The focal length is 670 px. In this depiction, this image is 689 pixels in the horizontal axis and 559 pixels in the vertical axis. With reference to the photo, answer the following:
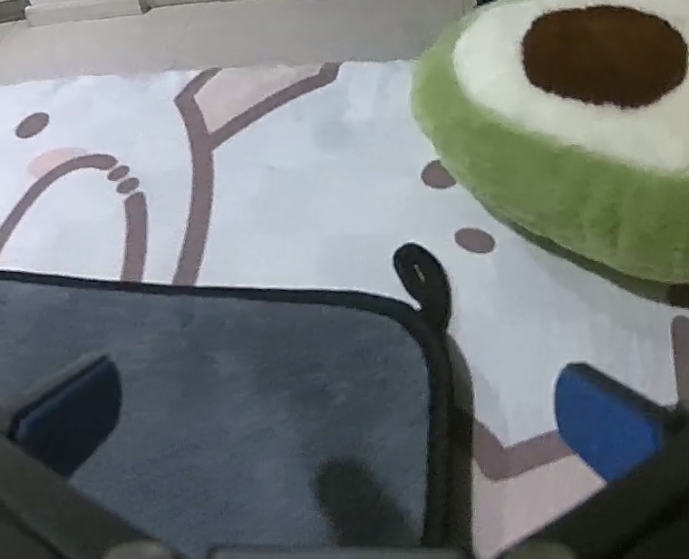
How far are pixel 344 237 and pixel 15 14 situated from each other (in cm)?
228.6

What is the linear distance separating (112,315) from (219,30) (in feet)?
5.627

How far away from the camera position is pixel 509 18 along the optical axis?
0.258 m

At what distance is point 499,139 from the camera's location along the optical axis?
0.241 metres

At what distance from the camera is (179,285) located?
29.0 centimetres

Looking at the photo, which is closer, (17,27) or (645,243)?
(645,243)

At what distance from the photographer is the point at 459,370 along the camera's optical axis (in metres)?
0.254

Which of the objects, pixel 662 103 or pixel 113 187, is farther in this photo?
pixel 113 187

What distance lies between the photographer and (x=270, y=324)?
26.9cm

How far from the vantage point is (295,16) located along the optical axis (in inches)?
70.71

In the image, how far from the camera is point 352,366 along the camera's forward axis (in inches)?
9.86

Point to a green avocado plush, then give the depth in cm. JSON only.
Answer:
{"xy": [612, 101], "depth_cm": 21.9}

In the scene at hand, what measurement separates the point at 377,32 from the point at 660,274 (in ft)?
5.286

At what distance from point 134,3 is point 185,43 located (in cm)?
31.3

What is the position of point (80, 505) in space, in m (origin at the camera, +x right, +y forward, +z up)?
(-0.029, 0.067, -0.025)

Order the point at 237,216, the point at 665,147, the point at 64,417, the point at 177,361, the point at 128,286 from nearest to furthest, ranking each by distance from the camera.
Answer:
the point at 64,417 < the point at 665,147 < the point at 177,361 < the point at 128,286 < the point at 237,216

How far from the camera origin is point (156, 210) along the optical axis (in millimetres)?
328

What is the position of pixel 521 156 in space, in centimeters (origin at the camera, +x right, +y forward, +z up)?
(6.5, 23.7, 4.4)
